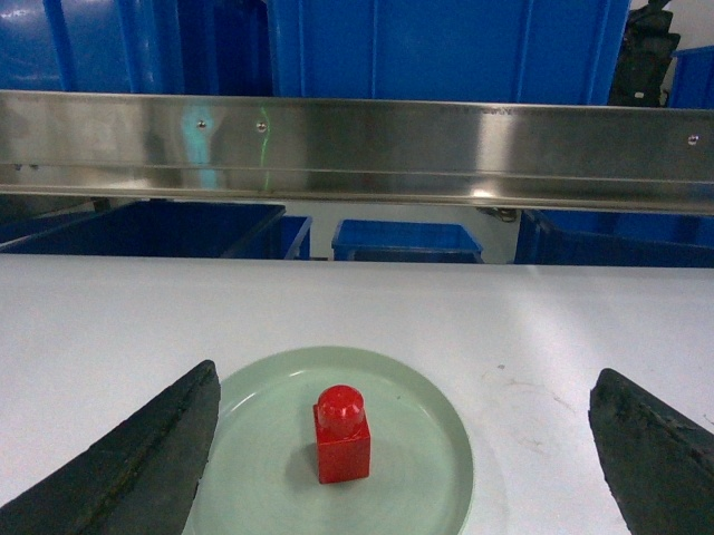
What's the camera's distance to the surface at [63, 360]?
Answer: 36.8 cm
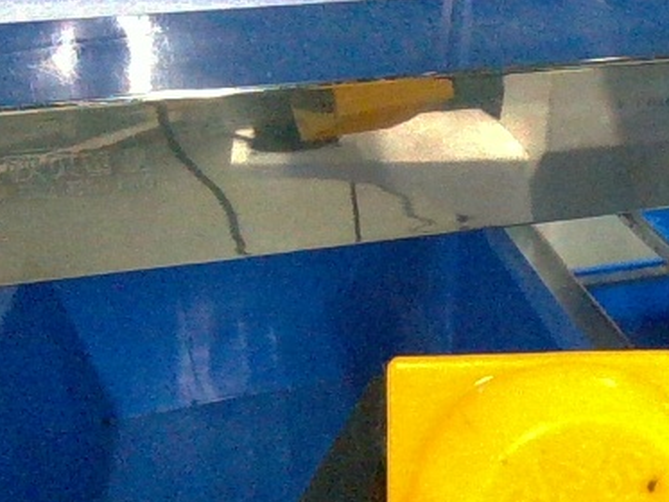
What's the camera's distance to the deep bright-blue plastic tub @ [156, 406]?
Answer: 64.9 cm
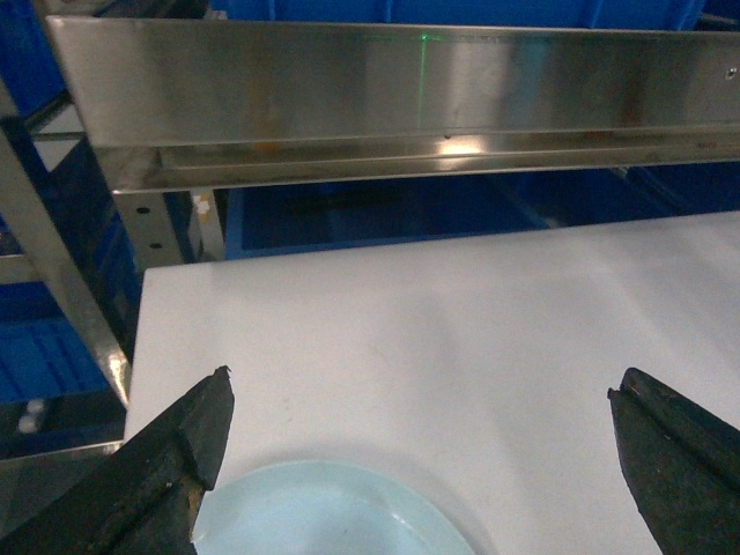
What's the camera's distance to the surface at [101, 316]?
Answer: 52.6 cm
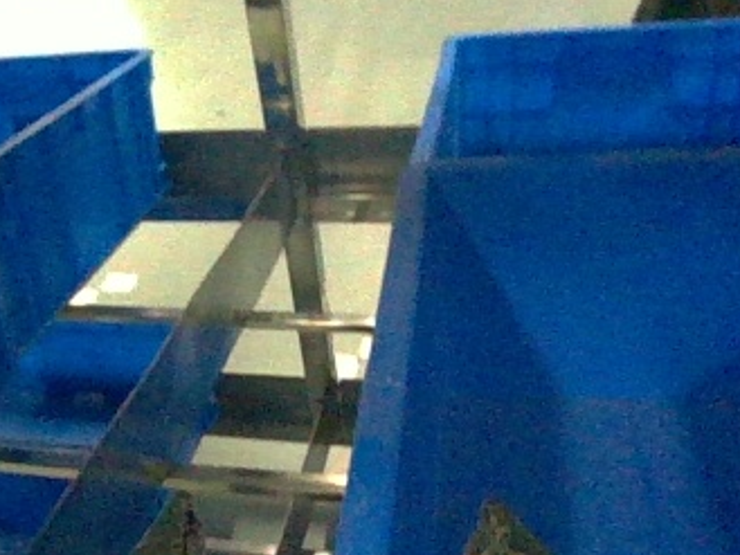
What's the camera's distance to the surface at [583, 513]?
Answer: 53.2 cm
